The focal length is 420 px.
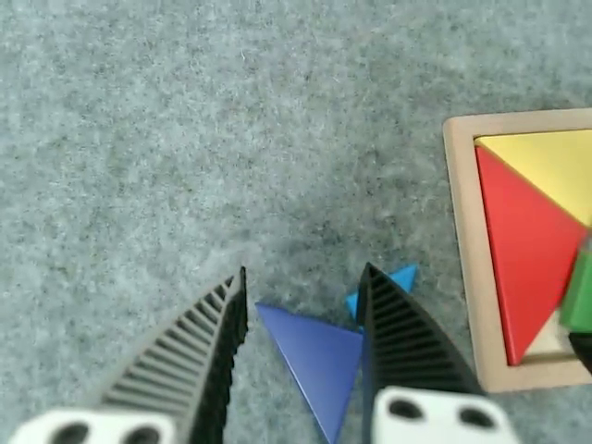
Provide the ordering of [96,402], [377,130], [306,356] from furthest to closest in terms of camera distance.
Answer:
[377,130] → [306,356] → [96,402]

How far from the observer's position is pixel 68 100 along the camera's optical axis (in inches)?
7.37

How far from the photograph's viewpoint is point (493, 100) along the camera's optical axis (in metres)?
0.20

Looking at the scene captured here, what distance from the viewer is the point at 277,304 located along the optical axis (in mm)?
179

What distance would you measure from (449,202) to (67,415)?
17.0 cm

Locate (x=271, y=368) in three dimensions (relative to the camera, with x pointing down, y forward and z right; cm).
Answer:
(6.2, 17.4, -0.6)

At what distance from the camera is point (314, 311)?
179mm

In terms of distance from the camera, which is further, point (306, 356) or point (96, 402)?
point (306, 356)

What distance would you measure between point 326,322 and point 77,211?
0.380 feet

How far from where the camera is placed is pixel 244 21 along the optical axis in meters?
0.20

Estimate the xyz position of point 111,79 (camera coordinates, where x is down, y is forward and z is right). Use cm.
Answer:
(-6.3, 19.0, -7.9)

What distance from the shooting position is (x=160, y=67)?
0.634 feet

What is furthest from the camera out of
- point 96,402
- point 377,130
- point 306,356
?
point 377,130

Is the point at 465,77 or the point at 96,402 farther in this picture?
the point at 465,77

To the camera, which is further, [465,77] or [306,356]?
[465,77]

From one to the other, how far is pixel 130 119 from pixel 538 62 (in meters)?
0.19

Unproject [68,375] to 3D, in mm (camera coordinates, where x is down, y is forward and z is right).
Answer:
(63, 170, -88)

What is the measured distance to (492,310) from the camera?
17.6 cm

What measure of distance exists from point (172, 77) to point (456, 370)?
16.8 centimetres

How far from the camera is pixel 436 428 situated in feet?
0.23

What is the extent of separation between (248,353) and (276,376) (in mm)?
15

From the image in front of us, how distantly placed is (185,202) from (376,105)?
9.8 centimetres

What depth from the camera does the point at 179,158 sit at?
0.19 metres
